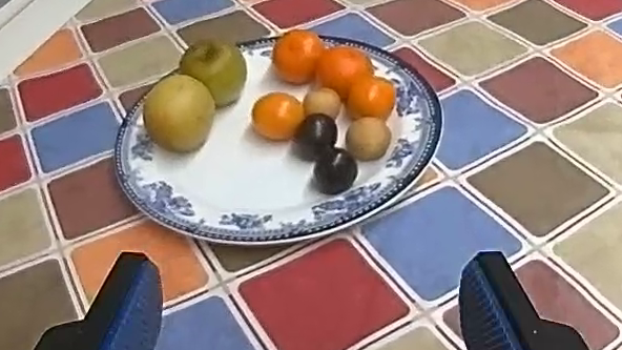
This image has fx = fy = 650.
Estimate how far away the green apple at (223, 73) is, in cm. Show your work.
Real span ≈ 4.9 cm
Edge pixels: (192, 44), (241, 90)
Apparent span = √((241 − 192)² + (90 − 44)²) = 67 px
Distance = focal length × real span / apparent span = 650 × 4.9 / 67 = 47.5 cm
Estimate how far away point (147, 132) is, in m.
0.42
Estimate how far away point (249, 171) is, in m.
0.41
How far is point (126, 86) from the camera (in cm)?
51.2
